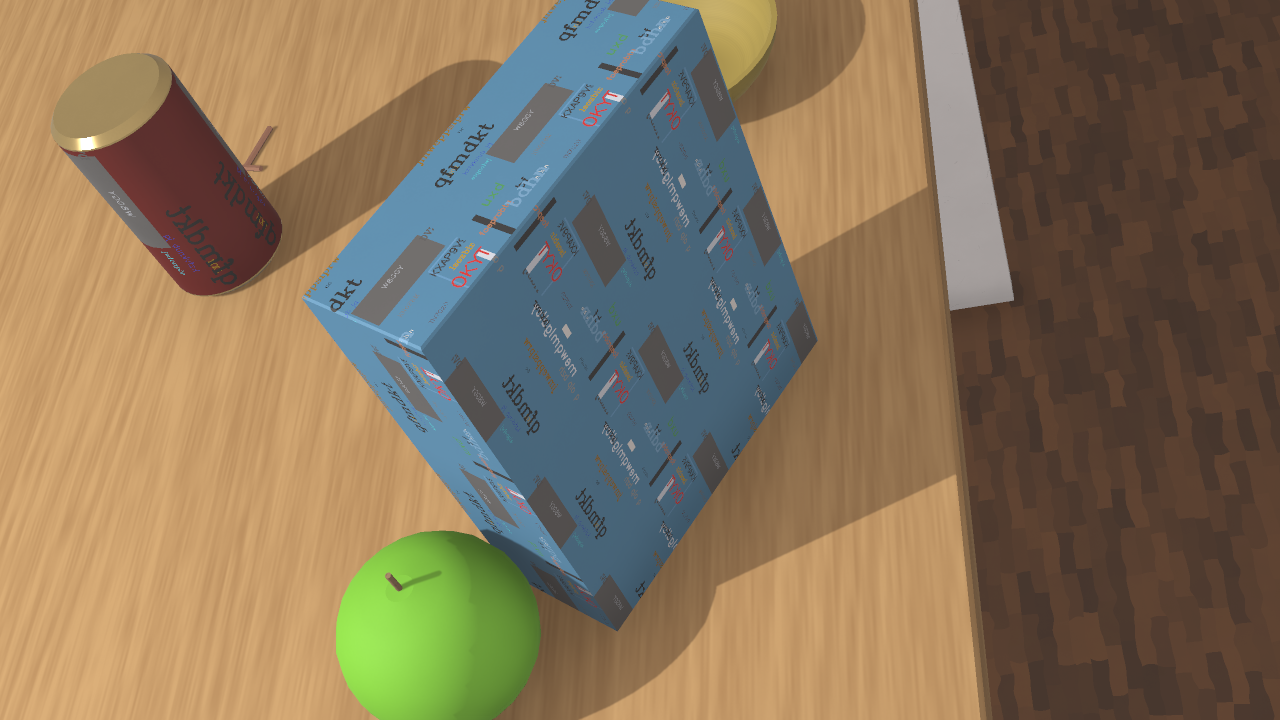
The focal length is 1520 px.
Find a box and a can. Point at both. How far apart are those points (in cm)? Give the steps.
Box: pixel (579, 299), depth ≈ 52.6 cm
Can: pixel (167, 173), depth ≈ 74.8 cm
Offset across the image ≈ 22.3 cm
Depth offset = 74.8 − 52.6 = 22.2 cm
Total distance = √(offset across the image² + depth offset²) = √(22.3² + 22.2²) = 31.5 cm
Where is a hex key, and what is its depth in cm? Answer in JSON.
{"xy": [257, 151], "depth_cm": 87.9}
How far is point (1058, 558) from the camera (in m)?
1.29
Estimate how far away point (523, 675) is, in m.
0.58
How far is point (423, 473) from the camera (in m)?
0.70
